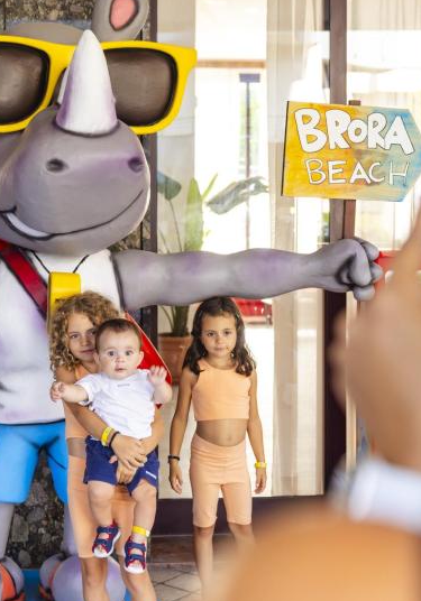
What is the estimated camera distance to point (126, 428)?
275 centimetres

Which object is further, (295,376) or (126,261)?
(295,376)

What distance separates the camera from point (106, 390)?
2.74 metres

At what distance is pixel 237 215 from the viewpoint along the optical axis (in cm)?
426

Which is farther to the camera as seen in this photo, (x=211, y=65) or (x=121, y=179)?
(x=211, y=65)

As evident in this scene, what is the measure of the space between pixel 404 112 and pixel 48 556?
2.24 m

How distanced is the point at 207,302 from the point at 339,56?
1.52 meters

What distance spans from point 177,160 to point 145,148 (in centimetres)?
33

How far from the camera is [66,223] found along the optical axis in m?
2.88

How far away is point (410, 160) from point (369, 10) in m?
1.27

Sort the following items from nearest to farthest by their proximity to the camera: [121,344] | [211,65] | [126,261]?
[121,344] < [126,261] < [211,65]

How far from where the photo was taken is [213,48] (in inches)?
165

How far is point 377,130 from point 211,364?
1.02 metres

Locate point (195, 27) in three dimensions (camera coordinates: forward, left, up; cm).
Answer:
(419, 7, 124)

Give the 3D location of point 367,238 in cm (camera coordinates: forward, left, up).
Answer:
(424, -72, 29)

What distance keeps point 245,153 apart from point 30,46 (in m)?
1.49

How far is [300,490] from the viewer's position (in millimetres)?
4311

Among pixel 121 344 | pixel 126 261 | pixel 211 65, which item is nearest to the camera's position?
pixel 121 344

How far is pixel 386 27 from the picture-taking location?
4.23 metres

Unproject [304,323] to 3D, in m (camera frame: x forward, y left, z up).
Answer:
(4.28, -0.44, -0.11)

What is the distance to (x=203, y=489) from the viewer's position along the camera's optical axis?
3309 mm

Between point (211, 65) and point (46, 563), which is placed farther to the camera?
point (211, 65)

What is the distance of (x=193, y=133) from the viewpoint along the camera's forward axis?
4.24 metres
